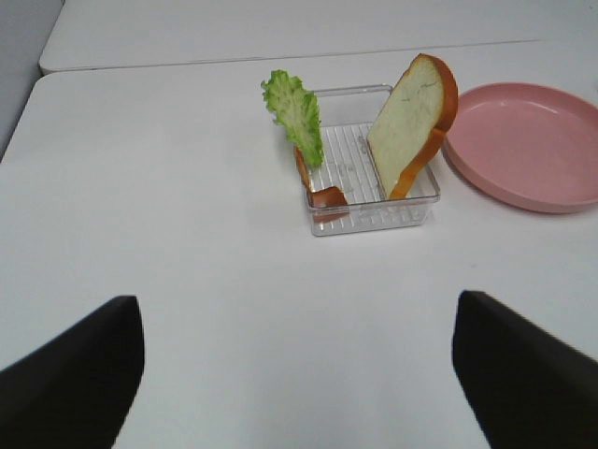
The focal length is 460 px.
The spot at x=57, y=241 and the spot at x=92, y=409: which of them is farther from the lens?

Given the spot at x=57, y=241 and the spot at x=92, y=409, the farther one from the lens is the spot at x=57, y=241.

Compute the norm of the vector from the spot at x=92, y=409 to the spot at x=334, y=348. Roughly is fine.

Straight-line distance, the spot at x=92, y=409 to the spot at x=334, y=348: 13 in.

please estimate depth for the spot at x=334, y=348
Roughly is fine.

The scene depth at the spot at x=334, y=348 is 16 in.

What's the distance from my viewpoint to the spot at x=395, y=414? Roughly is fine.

The z-distance from the camera to the spot at x=395, y=414 is 14 in.

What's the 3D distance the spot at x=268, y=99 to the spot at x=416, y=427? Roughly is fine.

The vector from the spot at x=268, y=99 to the spot at x=416, y=427 has a length of 13 in.

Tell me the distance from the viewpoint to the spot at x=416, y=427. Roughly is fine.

From where the picture was taken, the spot at x=416, y=427 is about 14 in away.

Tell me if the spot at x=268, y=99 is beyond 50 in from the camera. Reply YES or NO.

NO.

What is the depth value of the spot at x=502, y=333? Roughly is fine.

In this image, the depth of the spot at x=502, y=333 is roughly 4 in.

